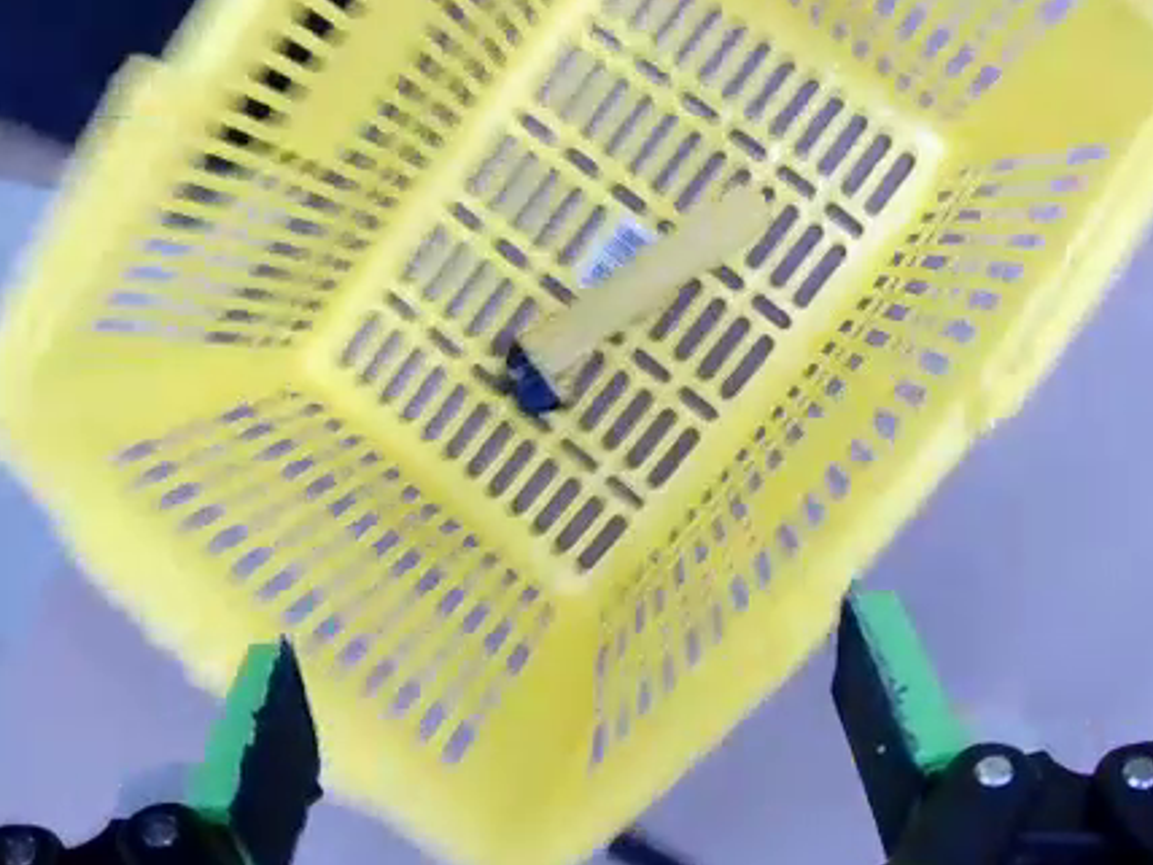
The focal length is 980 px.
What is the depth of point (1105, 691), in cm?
40.0
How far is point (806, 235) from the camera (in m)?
0.426
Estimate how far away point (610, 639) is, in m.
0.384
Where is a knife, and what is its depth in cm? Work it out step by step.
Location: (629, 300)
Endpoints: (514, 392), (755, 188)
Apparent size = √((755 − 514)² + (392 − 188)²) = 316 px
Physical size ≈ 14.2 cm
Depth = focal length × physical size / apparent size = 980 × 14.2 / 316 = 44.0 cm
